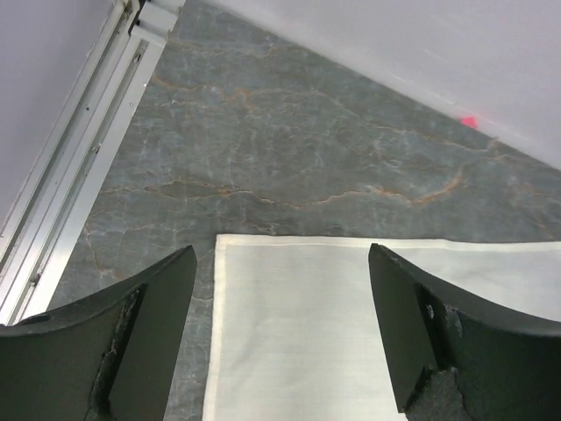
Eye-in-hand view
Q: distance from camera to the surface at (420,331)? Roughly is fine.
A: 9 centimetres.
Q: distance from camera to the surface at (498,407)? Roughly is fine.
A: 6 centimetres.
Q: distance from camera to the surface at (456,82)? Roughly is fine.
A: 36 centimetres.
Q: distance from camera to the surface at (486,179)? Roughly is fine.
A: 40 centimetres.
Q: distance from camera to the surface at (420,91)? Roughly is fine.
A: 38 centimetres.
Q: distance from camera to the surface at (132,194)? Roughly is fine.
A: 31 centimetres.
